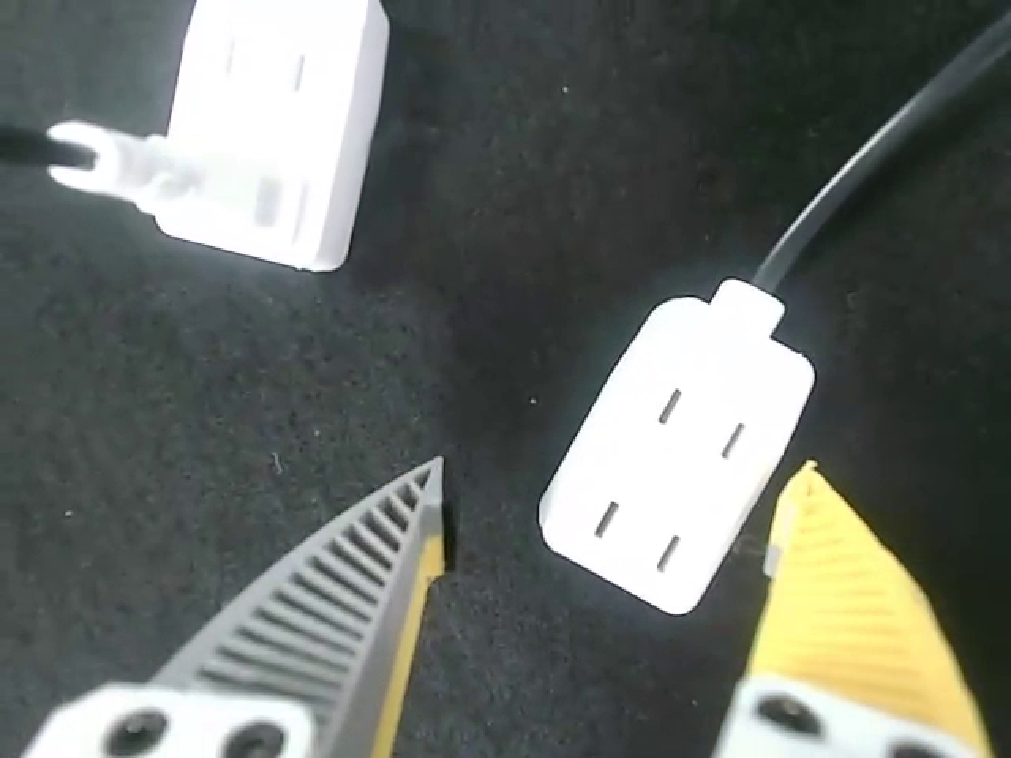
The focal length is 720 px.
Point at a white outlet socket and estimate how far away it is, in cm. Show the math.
Pixel: (680, 458)
Endpoints: (604, 576), (765, 294)
Size in the image = √((765 − 604)² + (576 − 294)²) = 325 px
Real size ≈ 5.5 cm
Depth = focal length × real size / size in the image = 720 × 5.5 / 325 = 12.2 cm
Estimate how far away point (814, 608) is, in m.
0.096
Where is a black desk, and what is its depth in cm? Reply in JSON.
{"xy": [237, 442], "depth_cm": 14.6}
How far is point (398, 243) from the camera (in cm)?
14.0
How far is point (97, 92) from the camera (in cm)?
14.2
